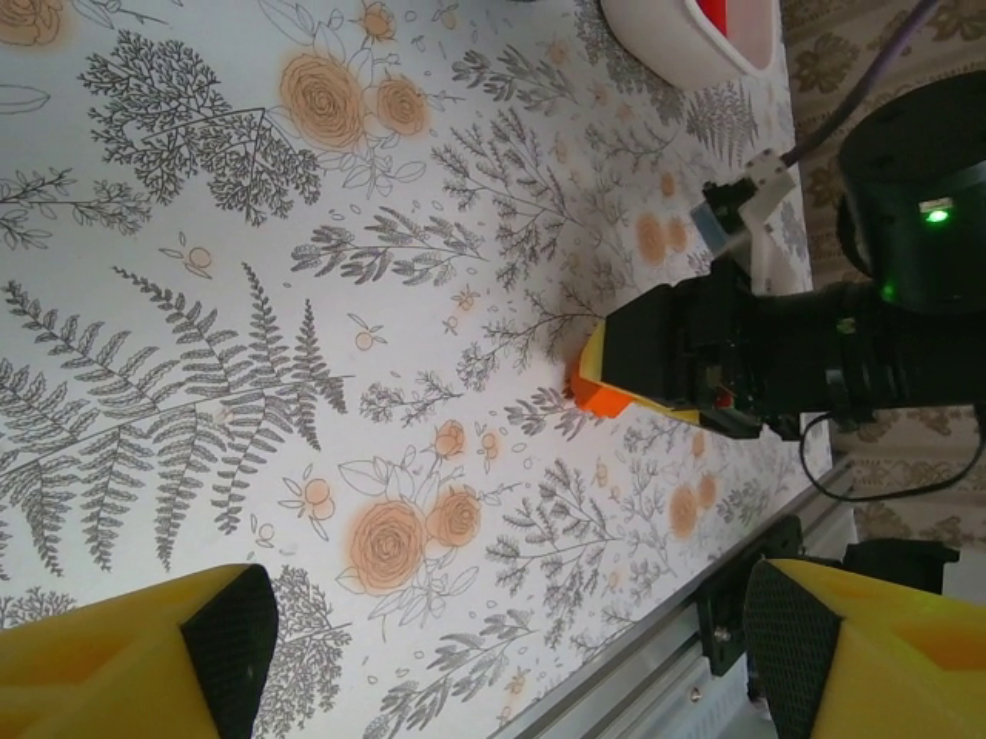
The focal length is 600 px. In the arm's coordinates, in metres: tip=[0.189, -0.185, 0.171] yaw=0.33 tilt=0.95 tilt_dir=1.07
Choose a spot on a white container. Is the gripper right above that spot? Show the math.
White container: at (669, 34)
Where the gripper would land: (176, 516)
Gap right in the image ≈ 0.272 m
Gap up in the image ≈ 0.292 m
Image right, in the arm's axes = (cos(yaw), sin(yaw)) = (cos(0.33), sin(0.33)) = (0.946, 0.324)
Image up, in the arm's axes = (-sin(yaw), cos(yaw)) = (-0.324, 0.946)
Move = gap right × image right + gap up × image up = 0.272 × (0.946, 0.324) + 0.292 × (-0.324, 0.946) = (0.163, 0.364) m
Target = tip + move = (0.189, -0.185) + (0.163, 0.364) = (0.352, 0.179) m
Length of the move = √(0.163² + 0.364²) = 0.399 m
Lined up (within 0.02 m)? 0.399 ≥ 0.02, so no
